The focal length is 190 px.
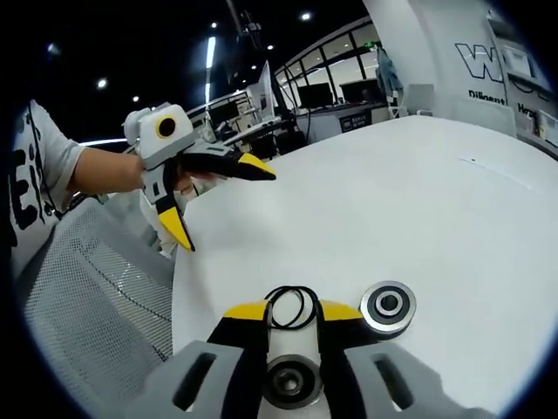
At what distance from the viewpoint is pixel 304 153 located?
54.2cm

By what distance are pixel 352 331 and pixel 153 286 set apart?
252mm

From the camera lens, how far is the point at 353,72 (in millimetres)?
2586

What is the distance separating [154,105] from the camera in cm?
299.5

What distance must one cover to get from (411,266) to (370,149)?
36.7 centimetres

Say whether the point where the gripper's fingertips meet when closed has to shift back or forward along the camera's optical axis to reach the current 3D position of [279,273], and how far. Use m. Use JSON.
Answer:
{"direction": "forward", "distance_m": 0.061}

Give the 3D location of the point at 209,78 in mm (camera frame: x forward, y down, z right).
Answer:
(3103, -3109, -1768)

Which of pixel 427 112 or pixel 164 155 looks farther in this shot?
pixel 427 112

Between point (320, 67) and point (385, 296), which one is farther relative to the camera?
point (320, 67)

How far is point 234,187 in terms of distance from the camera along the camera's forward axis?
468 mm

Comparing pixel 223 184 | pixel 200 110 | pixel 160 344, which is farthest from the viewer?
pixel 200 110

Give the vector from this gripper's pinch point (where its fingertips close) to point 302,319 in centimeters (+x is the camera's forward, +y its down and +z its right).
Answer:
(0.9, 2.5, 0.9)

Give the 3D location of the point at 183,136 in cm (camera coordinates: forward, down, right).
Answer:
(19.5, -9.9, -13.3)

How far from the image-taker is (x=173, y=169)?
213 mm

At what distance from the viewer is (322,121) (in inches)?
75.96

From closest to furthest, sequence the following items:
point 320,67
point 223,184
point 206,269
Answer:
1. point 206,269
2. point 223,184
3. point 320,67

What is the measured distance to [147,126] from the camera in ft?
0.490

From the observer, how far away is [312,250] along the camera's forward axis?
200 millimetres

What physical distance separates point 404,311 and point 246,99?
5439 millimetres

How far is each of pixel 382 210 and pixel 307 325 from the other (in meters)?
0.165

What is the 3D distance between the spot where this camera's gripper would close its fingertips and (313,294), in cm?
3.3

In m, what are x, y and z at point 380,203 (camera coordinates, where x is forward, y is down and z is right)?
(0.229, -0.014, 0.127)

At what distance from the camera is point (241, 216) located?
1.046 feet

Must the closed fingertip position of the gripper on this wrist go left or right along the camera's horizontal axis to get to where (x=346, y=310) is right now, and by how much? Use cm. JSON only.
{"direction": "right", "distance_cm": 3.1}

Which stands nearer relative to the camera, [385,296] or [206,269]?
[385,296]

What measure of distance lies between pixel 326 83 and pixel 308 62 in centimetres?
204.8

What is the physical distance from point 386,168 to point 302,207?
0.182 m
